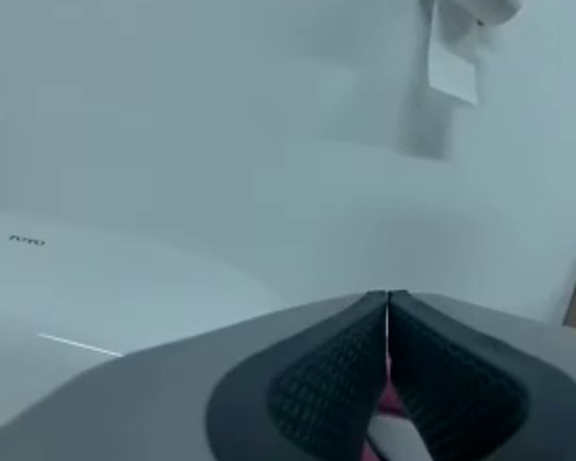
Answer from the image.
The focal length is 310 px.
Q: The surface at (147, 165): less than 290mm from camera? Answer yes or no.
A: No.
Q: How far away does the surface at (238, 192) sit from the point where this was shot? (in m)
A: Maybe 0.41m.
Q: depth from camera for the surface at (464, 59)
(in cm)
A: Maybe 39cm.
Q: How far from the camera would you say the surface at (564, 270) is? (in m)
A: That's 0.71m.
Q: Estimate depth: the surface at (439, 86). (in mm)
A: 388mm.
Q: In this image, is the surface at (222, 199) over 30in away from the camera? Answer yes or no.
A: No.
